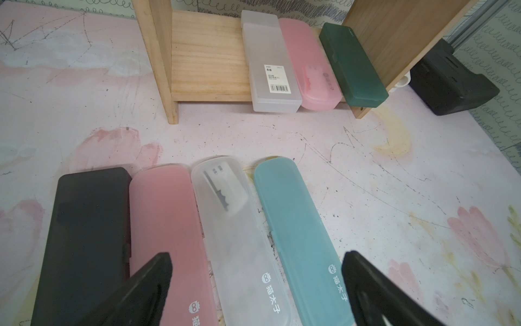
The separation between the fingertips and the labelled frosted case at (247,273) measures 14.9 cm.
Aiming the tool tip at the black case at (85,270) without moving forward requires 17.2 cm left and 8.9 cm down.
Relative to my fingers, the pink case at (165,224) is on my left.
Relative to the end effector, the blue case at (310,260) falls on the right.
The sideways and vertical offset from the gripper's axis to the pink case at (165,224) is 11.2 cm left and 8.0 cm down.
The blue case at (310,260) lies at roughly 24.4 cm from the camera.
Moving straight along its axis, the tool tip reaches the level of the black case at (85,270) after 5.4 cm.
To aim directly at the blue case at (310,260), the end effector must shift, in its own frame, down.
